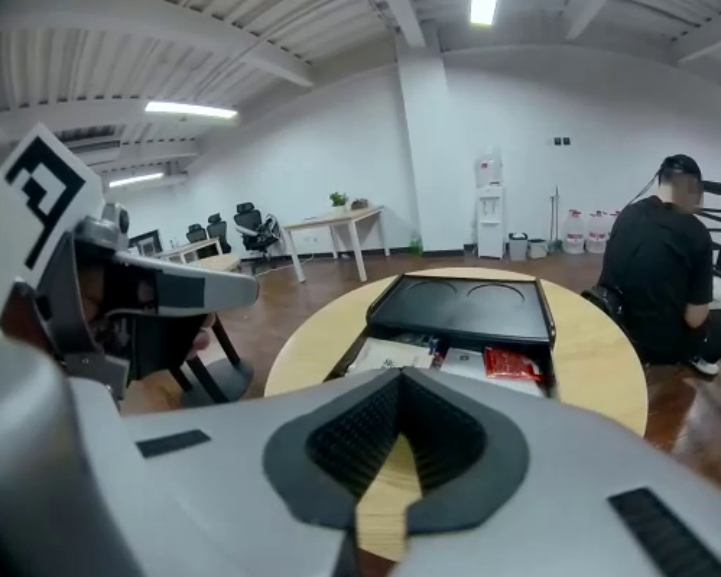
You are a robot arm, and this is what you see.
(1) Is pixel (393, 347) less than 0.2 m away from where the picture was taken? Answer in JSON.
Solution: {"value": false}
(2) 6 m — is pixel (335, 130) closer than that to the camera? Answer in JSON.
Solution: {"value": true}
(3) Of pixel (393, 122) and pixel (392, 357), which lies nearer to the camera? Answer in JSON.
Solution: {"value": "pixel (392, 357)"}
(4) Is pixel (324, 104) nearer than 2 m to the camera or not? Answer in JSON.
Solution: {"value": false}
(5) From the camera, how far is pixel (224, 236), in meters? Round it. Answer in JSON.
Solution: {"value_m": 4.2}
(6) From this vantage point, how far off is pixel (380, 68), in meters? Round it. Answer in JSON.
Solution: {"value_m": 2.0}
